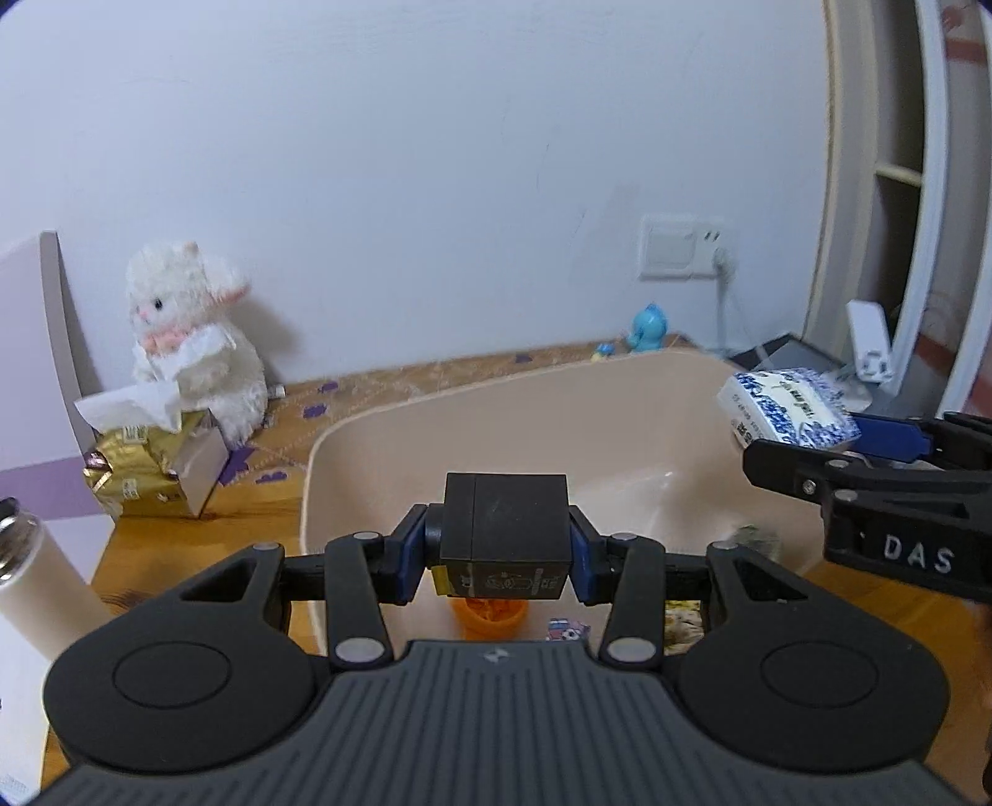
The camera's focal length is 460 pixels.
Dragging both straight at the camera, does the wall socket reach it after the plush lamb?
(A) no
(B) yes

B

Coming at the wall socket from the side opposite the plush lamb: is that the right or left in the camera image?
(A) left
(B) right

B

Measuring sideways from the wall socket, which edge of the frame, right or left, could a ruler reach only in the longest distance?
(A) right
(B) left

B

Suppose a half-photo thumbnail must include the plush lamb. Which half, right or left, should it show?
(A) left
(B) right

A

